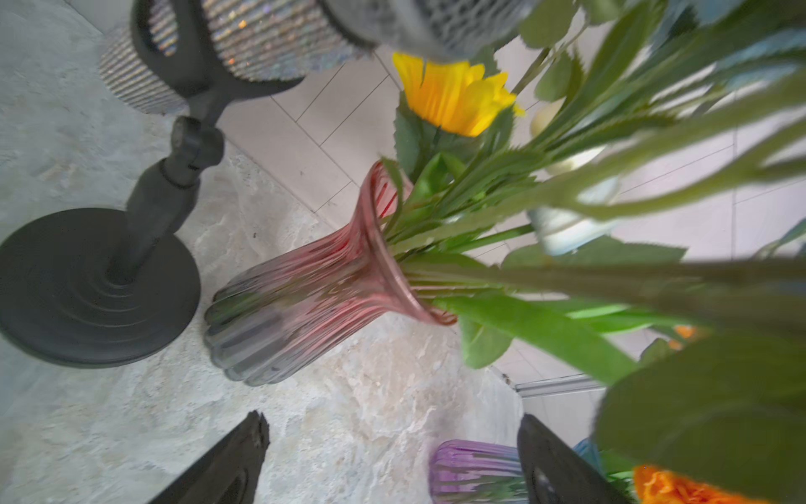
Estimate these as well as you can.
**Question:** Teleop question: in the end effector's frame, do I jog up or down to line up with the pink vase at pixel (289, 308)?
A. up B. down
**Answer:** B

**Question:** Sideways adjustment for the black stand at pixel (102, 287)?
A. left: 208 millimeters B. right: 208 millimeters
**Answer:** A

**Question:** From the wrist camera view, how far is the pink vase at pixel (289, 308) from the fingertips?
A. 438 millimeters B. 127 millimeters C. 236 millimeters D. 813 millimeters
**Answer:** B

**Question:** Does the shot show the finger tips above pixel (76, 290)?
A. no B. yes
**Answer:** A

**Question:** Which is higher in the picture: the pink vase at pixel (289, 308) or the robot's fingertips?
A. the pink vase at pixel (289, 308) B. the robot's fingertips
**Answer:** A

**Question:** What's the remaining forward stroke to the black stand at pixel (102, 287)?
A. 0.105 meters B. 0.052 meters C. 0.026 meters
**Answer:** A

